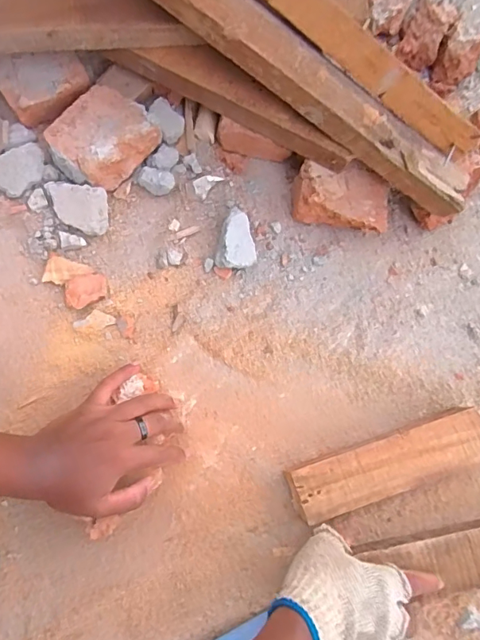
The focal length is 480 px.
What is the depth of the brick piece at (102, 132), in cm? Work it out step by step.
Opposite edges: (65, 175), (139, 104)
Physical size ≈ 12.6 cm
Size in the image = √((139 - 65)² + (175 - 104)²) = 103 px
Depth = focal length × physical size / size in the image = 480 × 12.6 / 103 = 58.7 cm
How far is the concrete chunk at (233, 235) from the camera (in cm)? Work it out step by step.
Opposite edges: (239, 209), (226, 269)
Physical size ≈ 7.5 cm
Size in the image = √((239 - 226)² + (269 - 209)²) = 61 px
Depth = focal length × physical size / size in the image = 480 × 7.5 / 61 = 59.0 cm
